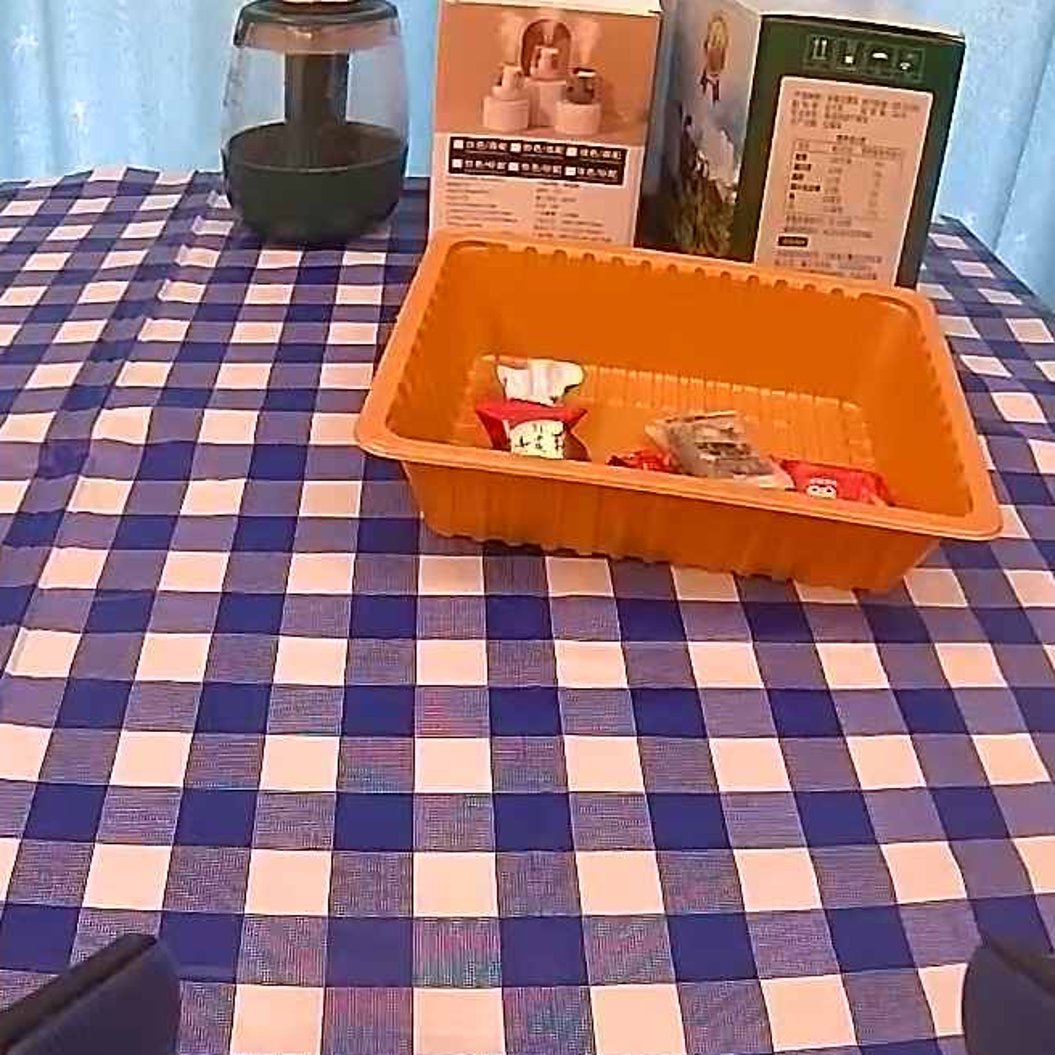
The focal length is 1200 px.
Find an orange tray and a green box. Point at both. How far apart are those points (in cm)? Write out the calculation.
Orange tray: at (841, 373), depth ~ 64.5 cm
Green box: at (806, 105), depth ~ 61.5 cm
Gap in the image plane ~ 15.3 cm
Depth gap = 64.5 - 61.5 = 3.0 cm
Distance = sqrt(gap in the image plane**2 + depth gap**2) = sqrt(15.3**2 + 3.0**2) = 15.6 cm
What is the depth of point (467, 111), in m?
0.687
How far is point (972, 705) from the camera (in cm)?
49.2
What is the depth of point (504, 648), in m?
0.491
